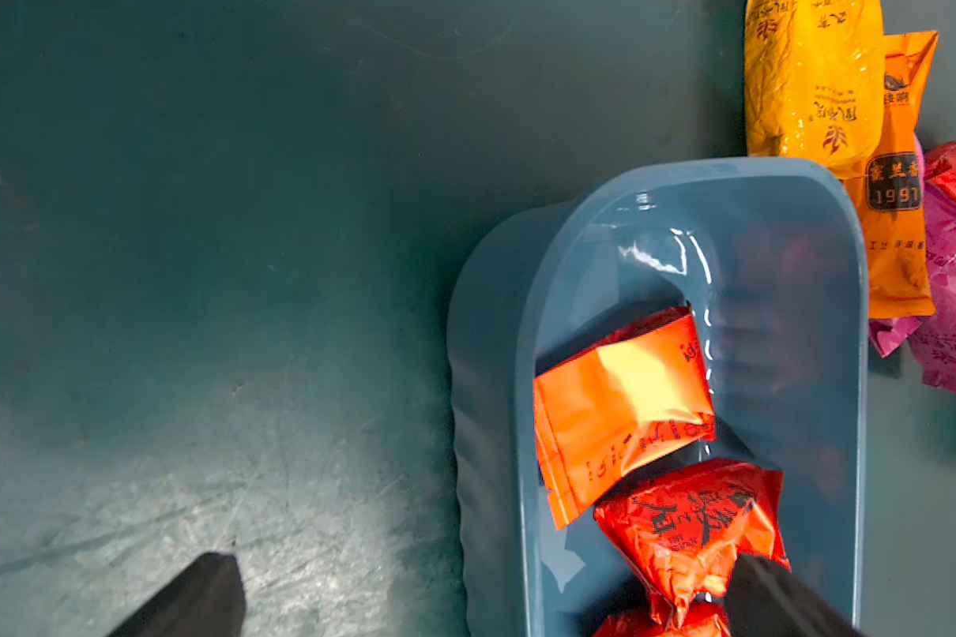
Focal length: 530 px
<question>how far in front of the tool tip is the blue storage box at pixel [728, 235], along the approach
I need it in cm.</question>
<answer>~15.0 centimeters.</answer>
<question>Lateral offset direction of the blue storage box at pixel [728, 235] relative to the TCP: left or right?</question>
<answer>Right.</answer>
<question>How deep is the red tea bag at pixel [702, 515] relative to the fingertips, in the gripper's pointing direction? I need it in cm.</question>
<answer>~8.6 centimeters.</answer>
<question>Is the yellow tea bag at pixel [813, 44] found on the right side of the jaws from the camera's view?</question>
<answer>Yep.</answer>
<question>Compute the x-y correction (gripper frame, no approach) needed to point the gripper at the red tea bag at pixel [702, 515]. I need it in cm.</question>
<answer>Right 8.3 centimeters, down 7.8 centimeters.</answer>
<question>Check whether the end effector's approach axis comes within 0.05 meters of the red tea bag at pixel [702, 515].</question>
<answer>Nope.</answer>
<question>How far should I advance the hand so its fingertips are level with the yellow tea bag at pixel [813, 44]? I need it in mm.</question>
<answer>~182 millimeters.</answer>
